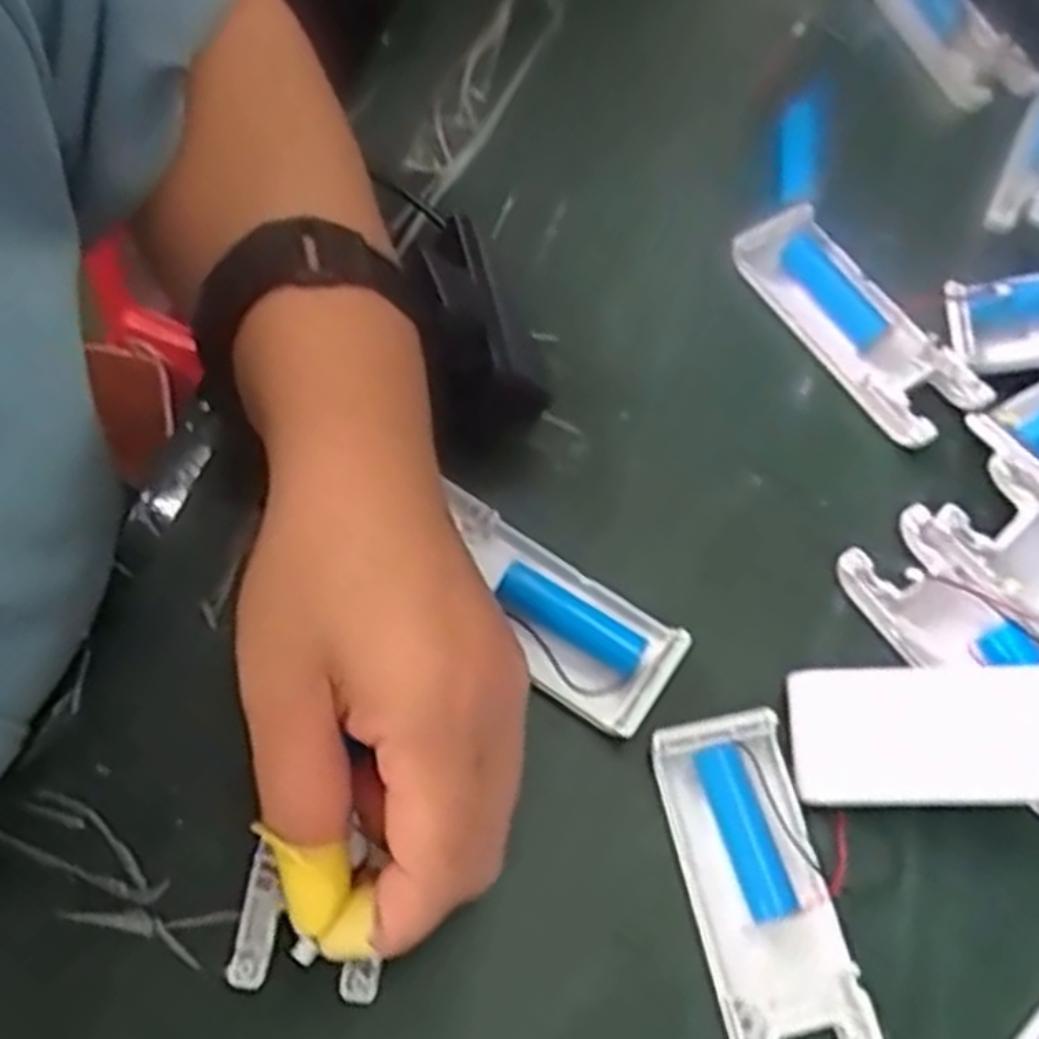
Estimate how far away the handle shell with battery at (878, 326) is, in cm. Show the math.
Edge pixels: (736, 235), (936, 437)
Real span ~ 10.9 cm
Apparent span = sqrt((936 - 736)**2 + (437 - 235)**2) = 284 px
Focal length ~ 1010 px
Distance from the camera = focal length * real span / apparent span = 1010 * 10.9 / 284 = 38.8 cm
